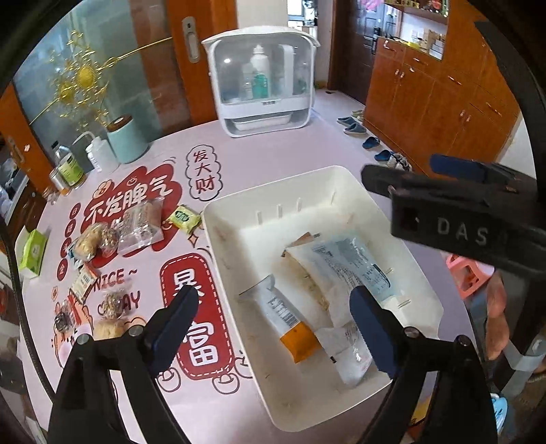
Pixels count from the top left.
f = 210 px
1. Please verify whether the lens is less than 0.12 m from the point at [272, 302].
no
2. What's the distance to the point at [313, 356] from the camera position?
243 mm
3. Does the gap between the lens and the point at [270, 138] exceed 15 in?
yes
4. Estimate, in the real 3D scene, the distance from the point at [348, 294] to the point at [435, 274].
216 mm
